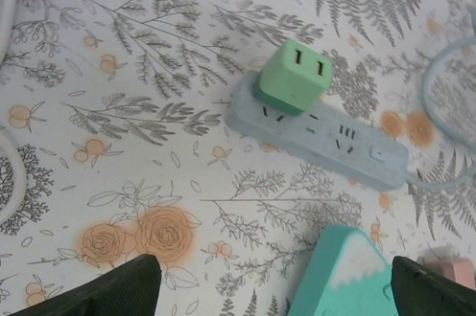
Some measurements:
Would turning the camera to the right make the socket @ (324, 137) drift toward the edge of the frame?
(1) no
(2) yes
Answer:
1
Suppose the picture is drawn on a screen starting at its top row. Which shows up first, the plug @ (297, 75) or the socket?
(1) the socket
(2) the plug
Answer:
2
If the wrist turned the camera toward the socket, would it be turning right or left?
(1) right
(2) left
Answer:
1
